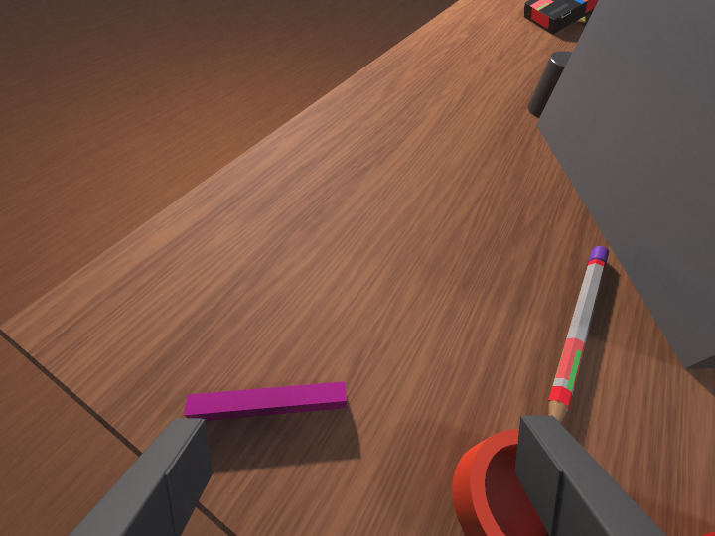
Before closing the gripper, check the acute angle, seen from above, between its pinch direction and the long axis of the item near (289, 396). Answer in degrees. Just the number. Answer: 5
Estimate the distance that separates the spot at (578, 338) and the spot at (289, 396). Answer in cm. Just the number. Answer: 14
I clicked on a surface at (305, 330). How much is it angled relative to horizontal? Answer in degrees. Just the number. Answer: 0
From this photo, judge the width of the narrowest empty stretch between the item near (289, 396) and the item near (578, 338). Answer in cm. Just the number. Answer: 9
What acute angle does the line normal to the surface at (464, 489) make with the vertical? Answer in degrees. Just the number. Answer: 90
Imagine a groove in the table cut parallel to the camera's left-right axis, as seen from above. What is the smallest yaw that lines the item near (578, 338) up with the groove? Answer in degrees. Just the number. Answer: 57
